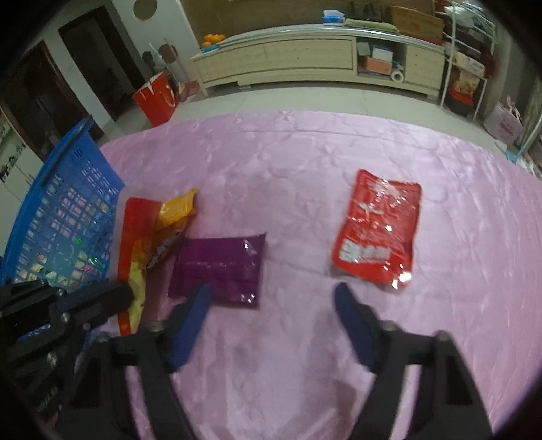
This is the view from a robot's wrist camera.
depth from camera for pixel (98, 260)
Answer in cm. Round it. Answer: Approx. 17 cm.
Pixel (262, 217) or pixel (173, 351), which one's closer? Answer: Pixel (173, 351).
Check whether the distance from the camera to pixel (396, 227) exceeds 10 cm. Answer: Yes.
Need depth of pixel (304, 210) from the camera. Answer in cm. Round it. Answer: Approx. 18 cm.
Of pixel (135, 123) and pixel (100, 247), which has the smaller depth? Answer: Pixel (100, 247).
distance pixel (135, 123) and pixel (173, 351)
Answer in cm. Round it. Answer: Approx. 237 cm.
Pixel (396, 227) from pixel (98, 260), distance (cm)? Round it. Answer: Approx. 30 cm.
